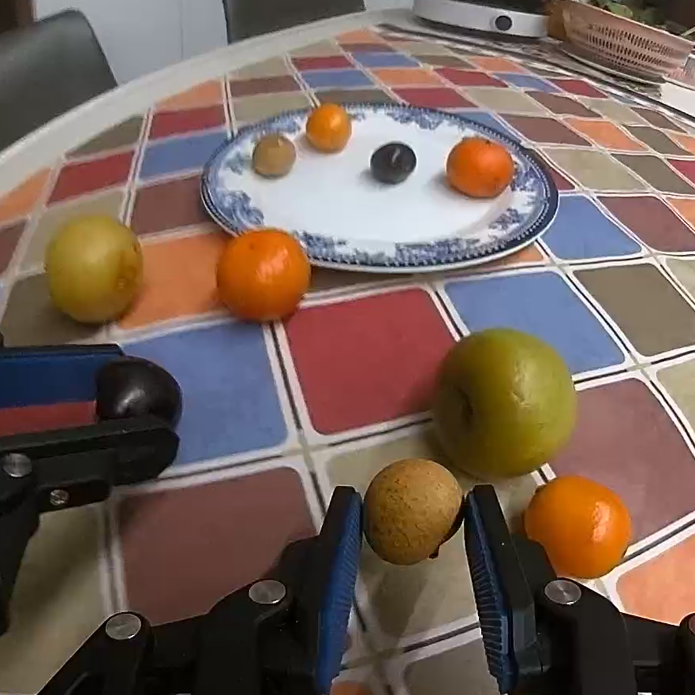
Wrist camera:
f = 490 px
1. What depth does the camera see the round tan fruit seen at (412, 497) at? Tell me briefly.
The depth is 11.3cm.
2. Between the green pear seen at (504, 405) and the plate seen at (350, 219), which is nearer the lens? Tell me briefly.
I'd say the green pear.
3. Planning a pinch grasp on the round tan fruit seen at (412, 497): how wide is it? Tell me briefly.
Looks like 2.3cm.
